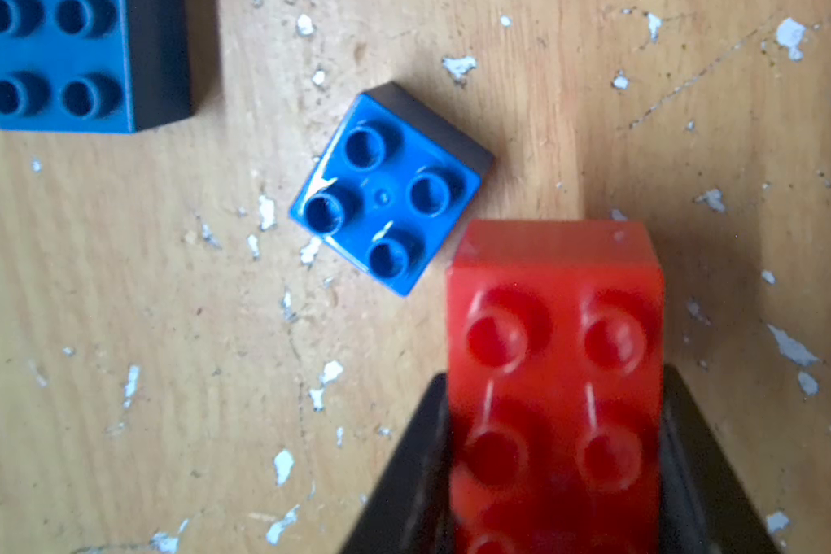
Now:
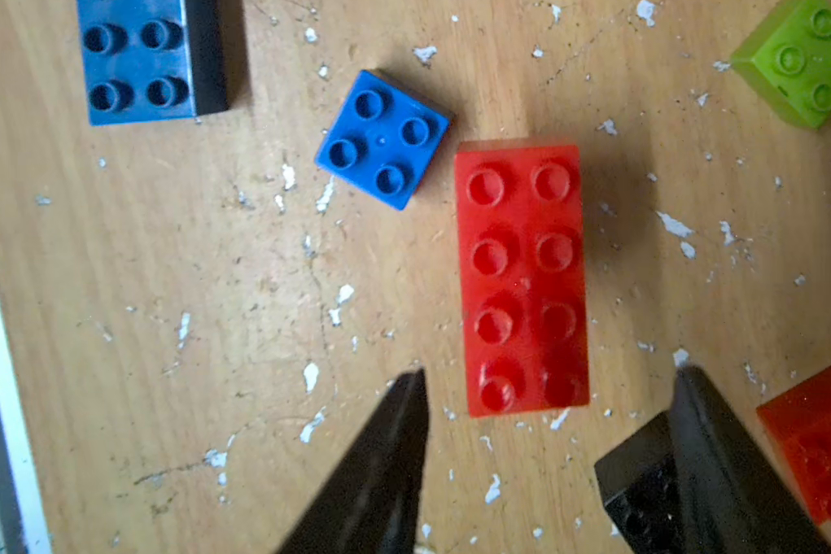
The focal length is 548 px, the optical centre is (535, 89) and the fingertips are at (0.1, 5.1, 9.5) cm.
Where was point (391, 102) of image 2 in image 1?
[398, 145]
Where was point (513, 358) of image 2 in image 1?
out of view
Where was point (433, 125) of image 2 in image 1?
[457, 186]
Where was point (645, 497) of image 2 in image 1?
out of view
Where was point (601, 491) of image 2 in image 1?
out of view
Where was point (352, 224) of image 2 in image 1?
[345, 286]
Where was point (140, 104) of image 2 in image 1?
[57, 110]
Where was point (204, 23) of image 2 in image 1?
[155, 0]
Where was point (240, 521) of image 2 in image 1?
out of view
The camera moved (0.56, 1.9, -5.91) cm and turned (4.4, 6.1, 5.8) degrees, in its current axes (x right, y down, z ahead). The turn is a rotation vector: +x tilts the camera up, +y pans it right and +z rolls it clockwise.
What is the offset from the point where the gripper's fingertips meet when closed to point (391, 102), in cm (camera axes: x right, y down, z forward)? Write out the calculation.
Same point in image 1: (398, 145)
Lens distortion: small
Corrected for the turn = (398, 145) rotated by (-4.4, -6.1, -5.8) degrees = (341, 208)
Parallax in y = 208 - 102 = 106 px
Pixels from centre = 208 - 89 = 119 px
Depth = (focal length * move down - pixels from centre * move ahead) / parallax = (548 * 1.9 - 119 * (-5.91)) / 106 = (1041.2 - (-703.29)) / 106 = 1744.49 / 106 = 16.5 cm
Right of the camera = (x - centre x) * depth / focal length = (391 - 535) * 16.5 / 548 = -4.3 cm
Down from the camera = (y - centre y) * depth / focal length = (102 - 89) * 16.5 / 548 = 0.4 cm
From the fingertips = (right, down, depth) - fingertips = (-4.3, 0.4, 16.5) - (0.1, 5.1, 9.5) = (-4.4, -4.7, 7.0) cm
Between the fingers? no
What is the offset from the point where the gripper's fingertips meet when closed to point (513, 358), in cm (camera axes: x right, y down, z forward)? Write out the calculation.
Same point in image 1: out of view, so can't triangulate
Depth by eye ~ 13.5 cm
Right of the camera ~ -0.5 cm
Down from the camera ~ 6.2 cm
From the fingertips = (right, down, depth) - fingertips = (-0.5, 6.2, 13.5) - (0.1, 5.1, 9.5) = (-0.6, 1.1, 4.0) cm
Between the fingers? no
